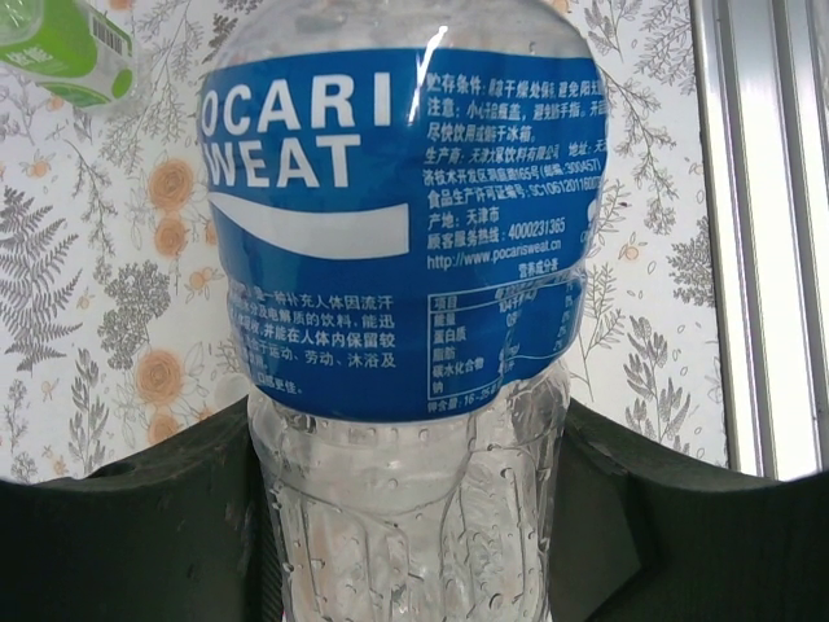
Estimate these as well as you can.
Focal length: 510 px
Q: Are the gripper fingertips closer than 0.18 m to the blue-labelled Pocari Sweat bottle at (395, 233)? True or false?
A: true
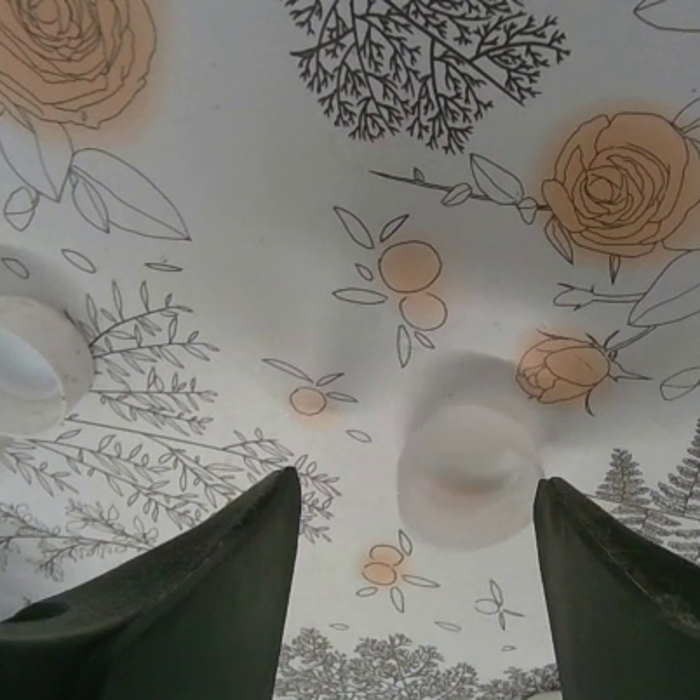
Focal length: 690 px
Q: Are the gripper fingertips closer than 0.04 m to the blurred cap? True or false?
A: true
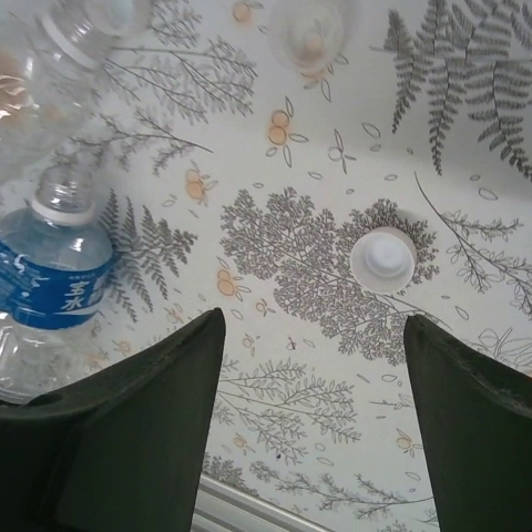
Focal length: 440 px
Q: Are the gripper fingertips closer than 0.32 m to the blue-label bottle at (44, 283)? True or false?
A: true
